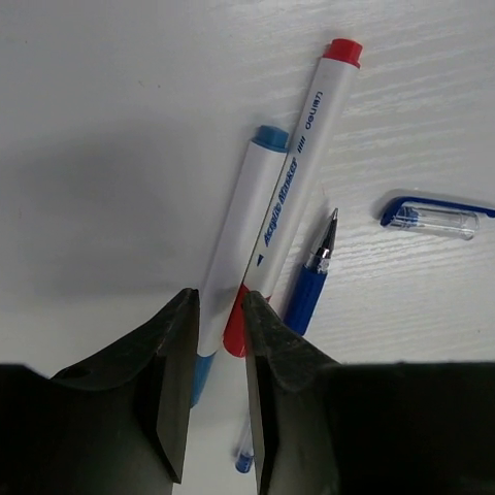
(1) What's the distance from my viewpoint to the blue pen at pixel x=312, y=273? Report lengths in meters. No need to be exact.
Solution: 0.16 meters, roughly.
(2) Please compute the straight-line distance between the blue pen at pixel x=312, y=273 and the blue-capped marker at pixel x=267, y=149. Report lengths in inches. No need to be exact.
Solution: It comes to 2 inches.
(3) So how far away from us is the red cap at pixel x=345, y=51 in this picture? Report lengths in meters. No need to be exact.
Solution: Depth: 0.12 meters.
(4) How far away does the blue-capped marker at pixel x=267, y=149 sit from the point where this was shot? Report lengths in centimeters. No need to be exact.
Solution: The camera is 14 centimeters from the blue-capped marker at pixel x=267, y=149.
